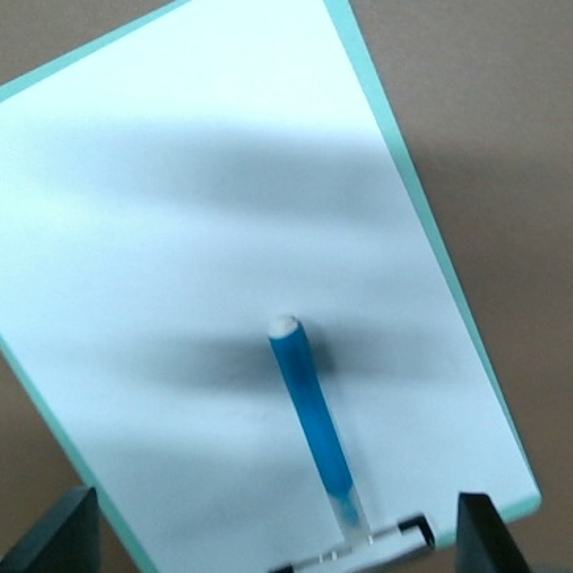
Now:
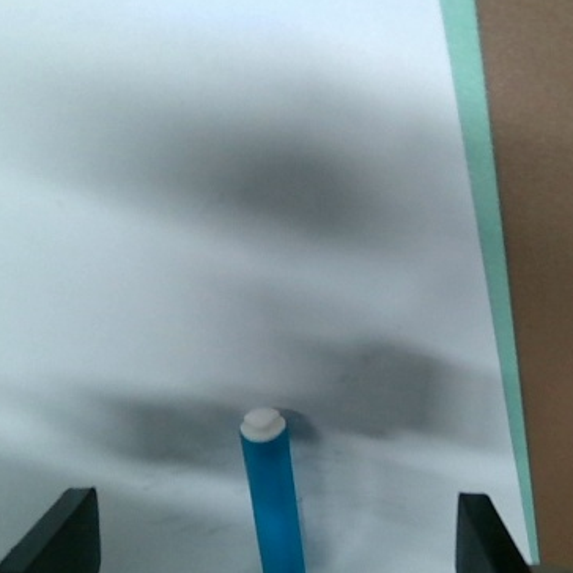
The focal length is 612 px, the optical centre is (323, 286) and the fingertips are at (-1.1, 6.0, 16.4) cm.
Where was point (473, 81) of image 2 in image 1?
[382, 105]
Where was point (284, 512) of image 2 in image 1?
[309, 384]
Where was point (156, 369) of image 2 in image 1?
[208, 317]
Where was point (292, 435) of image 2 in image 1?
[307, 332]
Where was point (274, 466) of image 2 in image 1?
[297, 352]
